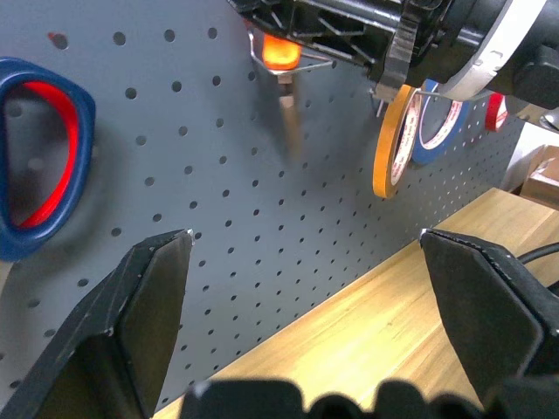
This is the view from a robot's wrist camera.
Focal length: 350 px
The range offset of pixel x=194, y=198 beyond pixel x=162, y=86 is 4 cm.
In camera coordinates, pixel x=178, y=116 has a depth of 19 cm.
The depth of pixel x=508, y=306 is 7 cm.
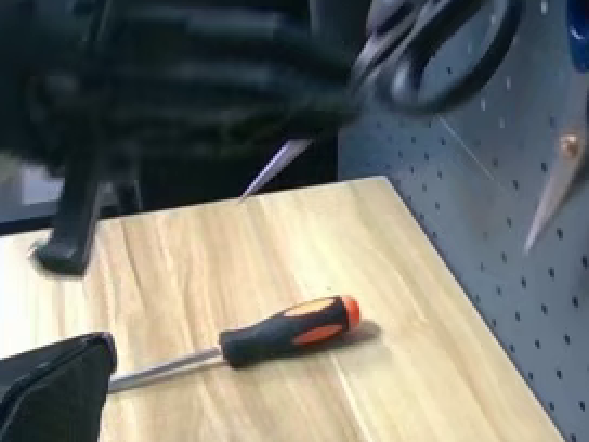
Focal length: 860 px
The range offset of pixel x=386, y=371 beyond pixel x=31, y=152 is 24 cm.
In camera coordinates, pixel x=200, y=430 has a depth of 46 cm.
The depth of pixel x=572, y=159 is 37 cm.
